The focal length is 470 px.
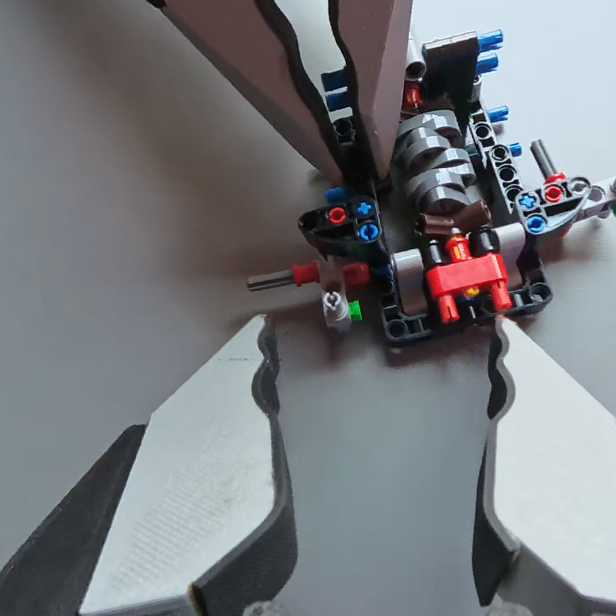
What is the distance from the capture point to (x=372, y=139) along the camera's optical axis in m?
0.141

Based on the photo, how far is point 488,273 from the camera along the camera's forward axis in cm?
13.2

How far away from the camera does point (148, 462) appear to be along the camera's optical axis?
85mm

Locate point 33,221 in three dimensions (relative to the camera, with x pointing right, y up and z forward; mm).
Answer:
(-100, 30, 203)

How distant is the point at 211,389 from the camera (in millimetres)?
104

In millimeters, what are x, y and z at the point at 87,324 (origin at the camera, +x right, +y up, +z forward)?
(-76, -8, 185)

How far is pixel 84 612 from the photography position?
0.201 ft

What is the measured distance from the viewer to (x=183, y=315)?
0.178 m

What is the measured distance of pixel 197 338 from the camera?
6.85 inches

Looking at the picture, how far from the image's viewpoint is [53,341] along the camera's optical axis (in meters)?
0.185

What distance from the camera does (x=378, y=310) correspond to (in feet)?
0.534

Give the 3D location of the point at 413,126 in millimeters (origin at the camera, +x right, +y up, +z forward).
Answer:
(35, 56, 151)
